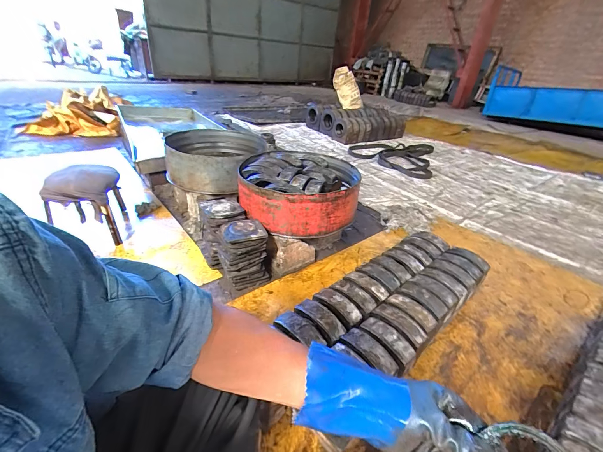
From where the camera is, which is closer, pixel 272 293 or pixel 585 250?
pixel 272 293

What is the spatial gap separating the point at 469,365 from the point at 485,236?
1.065m

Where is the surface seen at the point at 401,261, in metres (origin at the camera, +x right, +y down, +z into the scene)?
(0.412, 0.147, 1.188)

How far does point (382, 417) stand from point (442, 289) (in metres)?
0.842

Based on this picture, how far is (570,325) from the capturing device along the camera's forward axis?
1.201 metres

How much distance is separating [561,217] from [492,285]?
1287 millimetres

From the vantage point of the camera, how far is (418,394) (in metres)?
0.339

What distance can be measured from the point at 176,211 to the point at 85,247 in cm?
159.7

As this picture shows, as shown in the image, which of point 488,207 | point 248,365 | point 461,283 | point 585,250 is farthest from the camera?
point 488,207

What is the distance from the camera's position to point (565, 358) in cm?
105.7

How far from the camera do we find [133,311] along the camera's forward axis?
0.282m

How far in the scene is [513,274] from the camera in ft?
4.831

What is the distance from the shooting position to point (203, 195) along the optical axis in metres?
1.579

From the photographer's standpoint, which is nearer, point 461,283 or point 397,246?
point 461,283

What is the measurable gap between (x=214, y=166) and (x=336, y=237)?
777 mm

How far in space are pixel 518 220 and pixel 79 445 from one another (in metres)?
2.502

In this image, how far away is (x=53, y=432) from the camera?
0.788 ft

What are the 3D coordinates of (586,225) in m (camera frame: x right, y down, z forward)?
(2.034, -0.005, 2.051)

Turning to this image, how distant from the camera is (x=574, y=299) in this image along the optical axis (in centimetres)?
134.2

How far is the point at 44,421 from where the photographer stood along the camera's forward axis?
233mm

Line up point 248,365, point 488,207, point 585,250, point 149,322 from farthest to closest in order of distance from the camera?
point 488,207 → point 585,250 → point 248,365 → point 149,322

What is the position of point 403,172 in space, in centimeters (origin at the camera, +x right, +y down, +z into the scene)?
(96.1, -50.4, 271.8)

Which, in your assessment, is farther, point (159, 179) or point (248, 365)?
point (159, 179)
